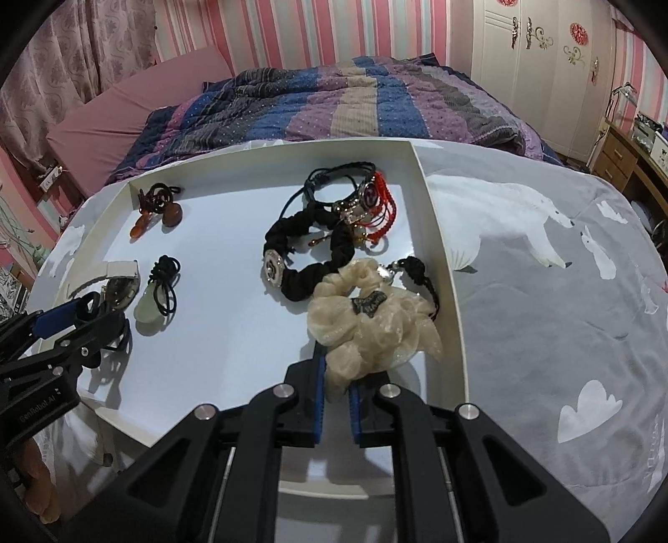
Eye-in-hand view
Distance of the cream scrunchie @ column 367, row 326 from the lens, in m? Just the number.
0.105
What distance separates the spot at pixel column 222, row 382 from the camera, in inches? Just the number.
5.0
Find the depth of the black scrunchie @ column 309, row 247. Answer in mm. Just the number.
177
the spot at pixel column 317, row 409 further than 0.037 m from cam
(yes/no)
yes
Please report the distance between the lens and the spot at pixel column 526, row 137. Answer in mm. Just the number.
679
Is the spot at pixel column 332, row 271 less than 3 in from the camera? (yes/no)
no
